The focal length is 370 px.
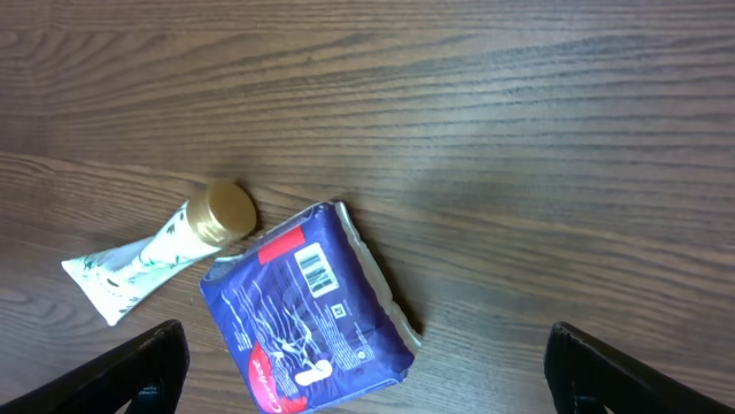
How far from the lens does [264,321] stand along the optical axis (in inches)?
10.08

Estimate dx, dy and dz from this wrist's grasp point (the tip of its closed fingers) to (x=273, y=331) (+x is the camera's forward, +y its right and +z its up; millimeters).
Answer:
(161, -62, -52)

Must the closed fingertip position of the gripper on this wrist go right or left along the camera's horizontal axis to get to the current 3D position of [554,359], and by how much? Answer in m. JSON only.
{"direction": "right", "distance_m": 0.047}

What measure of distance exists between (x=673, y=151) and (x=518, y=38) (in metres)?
0.117

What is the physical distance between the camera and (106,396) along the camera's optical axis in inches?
2.62

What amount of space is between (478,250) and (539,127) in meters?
0.093

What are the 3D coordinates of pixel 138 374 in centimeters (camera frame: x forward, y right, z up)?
(7.5, -4.6, -3.4)

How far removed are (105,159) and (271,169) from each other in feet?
0.610

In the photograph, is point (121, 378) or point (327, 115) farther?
point (327, 115)

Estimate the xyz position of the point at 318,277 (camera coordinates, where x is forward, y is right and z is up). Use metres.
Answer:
(0.242, -0.029, -0.047)

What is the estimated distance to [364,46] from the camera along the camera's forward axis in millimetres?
272

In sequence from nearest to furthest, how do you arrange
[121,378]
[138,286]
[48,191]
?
[121,378], [138,286], [48,191]

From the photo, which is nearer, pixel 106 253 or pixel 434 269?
pixel 434 269

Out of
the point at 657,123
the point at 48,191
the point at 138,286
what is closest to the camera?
the point at 657,123

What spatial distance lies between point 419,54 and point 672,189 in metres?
0.182

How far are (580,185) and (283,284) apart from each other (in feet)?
0.676

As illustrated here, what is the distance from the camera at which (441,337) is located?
11.17 inches

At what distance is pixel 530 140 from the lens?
9.74 inches

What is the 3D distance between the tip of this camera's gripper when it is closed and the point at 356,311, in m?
0.150

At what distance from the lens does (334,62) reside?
0.280m

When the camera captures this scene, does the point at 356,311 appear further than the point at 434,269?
No

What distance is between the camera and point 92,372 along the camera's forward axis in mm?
66

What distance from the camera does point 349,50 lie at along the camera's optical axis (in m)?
0.276

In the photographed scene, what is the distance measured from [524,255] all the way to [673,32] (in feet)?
0.522

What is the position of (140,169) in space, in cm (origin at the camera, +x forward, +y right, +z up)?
(35.0, -21.1, 3.4)

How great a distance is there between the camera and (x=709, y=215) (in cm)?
22.4

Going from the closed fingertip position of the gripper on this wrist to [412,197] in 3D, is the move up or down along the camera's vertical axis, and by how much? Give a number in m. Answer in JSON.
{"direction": "up", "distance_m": 0.041}
